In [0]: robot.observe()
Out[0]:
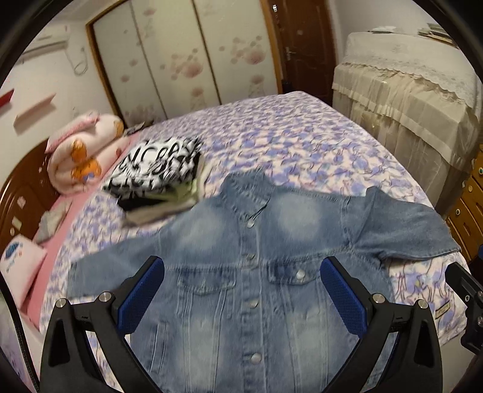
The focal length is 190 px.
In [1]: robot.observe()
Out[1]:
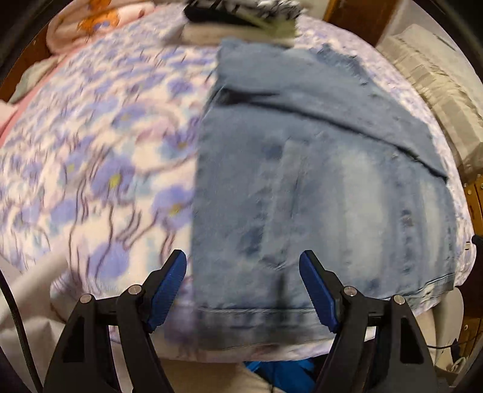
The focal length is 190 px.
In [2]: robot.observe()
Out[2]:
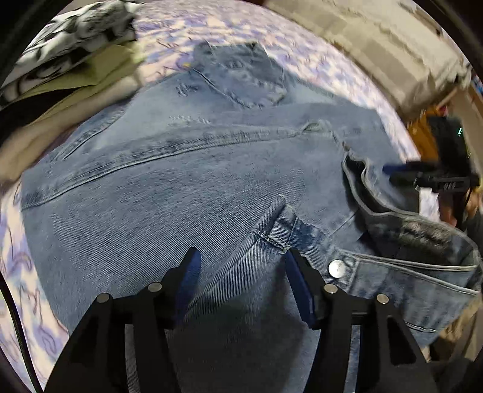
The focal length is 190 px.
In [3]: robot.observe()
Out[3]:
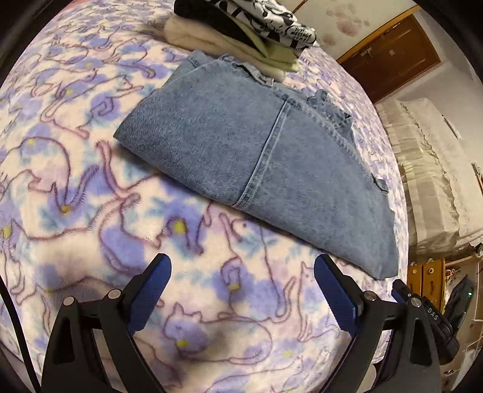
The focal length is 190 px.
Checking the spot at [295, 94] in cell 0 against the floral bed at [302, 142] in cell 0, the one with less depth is the floral bed at [302, 142] in cell 0.
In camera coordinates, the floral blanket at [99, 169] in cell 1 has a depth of 0.155 m.
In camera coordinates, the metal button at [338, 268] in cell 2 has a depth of 0.146 m.
